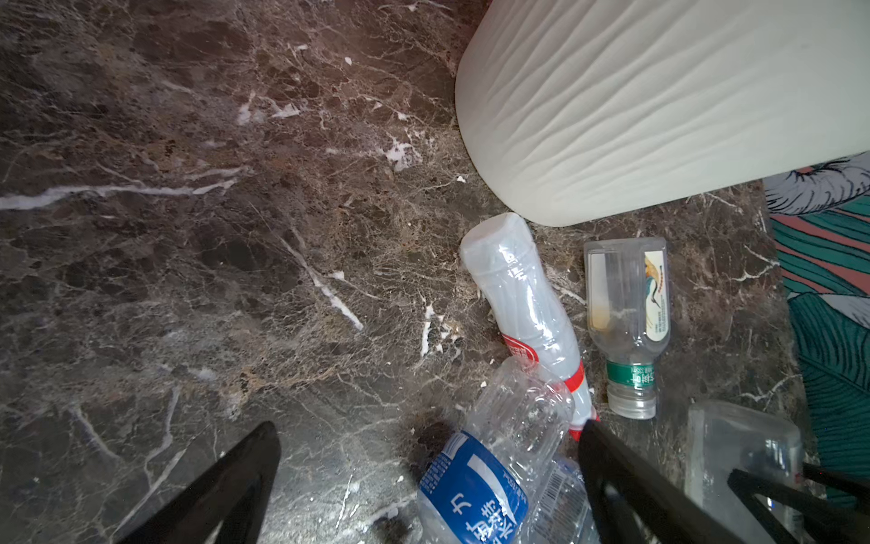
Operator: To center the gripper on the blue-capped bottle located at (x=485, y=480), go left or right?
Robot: right
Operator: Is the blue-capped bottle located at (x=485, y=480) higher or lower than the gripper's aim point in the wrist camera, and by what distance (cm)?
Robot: 11.0 cm down
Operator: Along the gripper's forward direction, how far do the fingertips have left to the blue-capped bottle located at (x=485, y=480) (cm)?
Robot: approx. 5.0 cm
